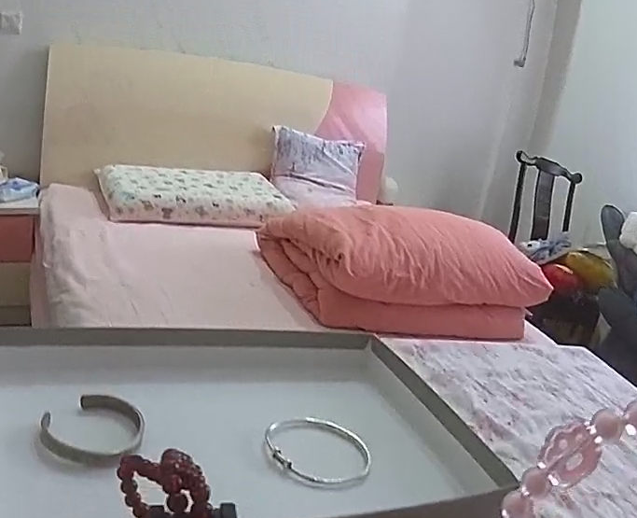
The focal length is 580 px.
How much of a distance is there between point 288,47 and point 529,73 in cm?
152.5

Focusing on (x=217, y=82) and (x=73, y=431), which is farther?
(x=217, y=82)

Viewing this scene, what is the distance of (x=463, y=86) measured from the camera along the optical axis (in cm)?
289.0

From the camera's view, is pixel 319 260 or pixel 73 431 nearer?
pixel 73 431

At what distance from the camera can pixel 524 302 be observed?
1.540 meters

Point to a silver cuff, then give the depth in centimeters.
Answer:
(91,425), 32.8 centimeters

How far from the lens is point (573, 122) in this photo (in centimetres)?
297.0

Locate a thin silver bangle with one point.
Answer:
[317, 451]

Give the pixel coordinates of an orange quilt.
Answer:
(399,269)

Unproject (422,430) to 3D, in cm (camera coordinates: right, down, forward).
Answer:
(8.1, 12.5, 41.6)

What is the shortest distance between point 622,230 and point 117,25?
211.4cm

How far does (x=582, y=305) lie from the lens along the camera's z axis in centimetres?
237.5

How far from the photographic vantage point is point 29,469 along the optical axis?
0.900 feet

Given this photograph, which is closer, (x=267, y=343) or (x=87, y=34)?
(x=267, y=343)

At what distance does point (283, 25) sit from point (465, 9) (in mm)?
1048

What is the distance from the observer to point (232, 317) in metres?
1.292

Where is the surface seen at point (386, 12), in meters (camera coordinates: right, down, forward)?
(0.367, -1.174, 2.546)

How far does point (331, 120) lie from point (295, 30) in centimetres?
43.0

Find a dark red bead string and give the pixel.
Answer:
(170, 477)

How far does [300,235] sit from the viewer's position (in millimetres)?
1514

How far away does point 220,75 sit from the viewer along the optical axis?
221.8 cm
